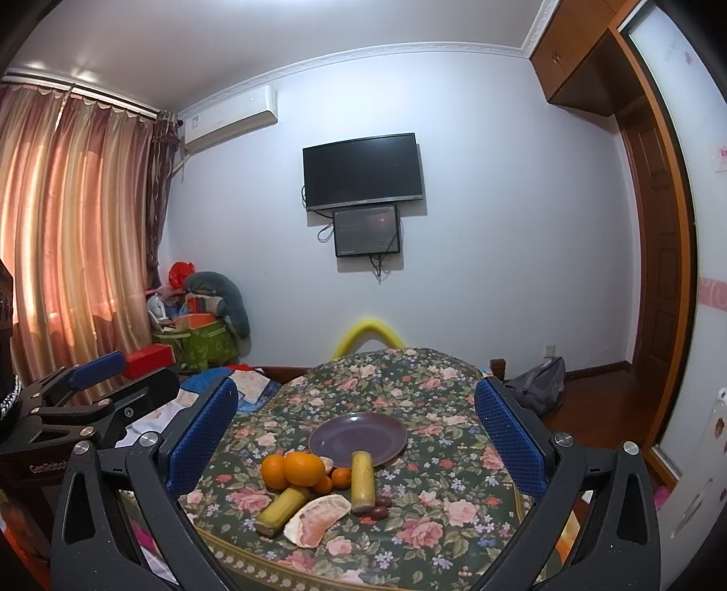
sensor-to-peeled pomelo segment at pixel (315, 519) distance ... 0.30 meters
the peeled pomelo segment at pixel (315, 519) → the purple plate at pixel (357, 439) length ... 0.24 meters
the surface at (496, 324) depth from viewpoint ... 1.63 meters
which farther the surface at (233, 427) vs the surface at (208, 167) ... The surface at (208, 167)
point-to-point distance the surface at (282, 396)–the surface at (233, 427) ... 0.29 meters
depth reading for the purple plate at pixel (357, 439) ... 0.53 meters
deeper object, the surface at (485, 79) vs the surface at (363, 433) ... The surface at (485, 79)
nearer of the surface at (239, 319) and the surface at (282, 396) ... The surface at (282, 396)
